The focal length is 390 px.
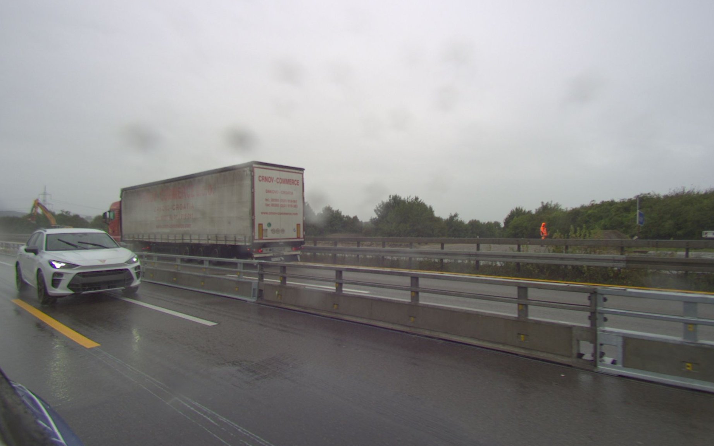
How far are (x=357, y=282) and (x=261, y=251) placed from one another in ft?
18.0

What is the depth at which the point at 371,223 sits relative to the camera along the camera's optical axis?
73.0 m

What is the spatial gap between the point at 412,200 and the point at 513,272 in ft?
181

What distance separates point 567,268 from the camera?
436 inches

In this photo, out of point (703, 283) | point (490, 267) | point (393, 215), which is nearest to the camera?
point (703, 283)

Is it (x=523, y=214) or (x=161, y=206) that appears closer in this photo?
(x=161, y=206)

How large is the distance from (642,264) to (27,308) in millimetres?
14164

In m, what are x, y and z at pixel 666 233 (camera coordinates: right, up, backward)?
(30.42, -1.01, -38.25)

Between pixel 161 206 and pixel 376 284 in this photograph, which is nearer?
pixel 376 284

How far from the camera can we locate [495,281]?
10.8 m

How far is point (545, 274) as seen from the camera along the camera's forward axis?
11.6 metres

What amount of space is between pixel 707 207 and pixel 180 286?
44353 mm

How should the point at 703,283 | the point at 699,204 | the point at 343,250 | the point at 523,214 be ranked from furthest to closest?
the point at 523,214 > the point at 699,204 > the point at 343,250 > the point at 703,283

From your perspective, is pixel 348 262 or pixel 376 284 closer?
pixel 376 284

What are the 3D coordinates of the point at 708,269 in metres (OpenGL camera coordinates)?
(8.08, -1.05, -8.97)

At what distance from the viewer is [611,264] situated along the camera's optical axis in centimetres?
1017

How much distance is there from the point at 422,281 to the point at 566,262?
13.3 ft

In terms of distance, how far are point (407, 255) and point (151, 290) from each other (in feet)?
27.8

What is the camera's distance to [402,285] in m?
10.0

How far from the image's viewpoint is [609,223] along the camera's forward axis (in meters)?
44.9

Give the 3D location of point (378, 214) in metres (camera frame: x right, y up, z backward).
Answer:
(4.09, 1.66, -74.74)

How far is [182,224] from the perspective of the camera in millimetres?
17918

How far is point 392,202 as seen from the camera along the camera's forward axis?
243 ft
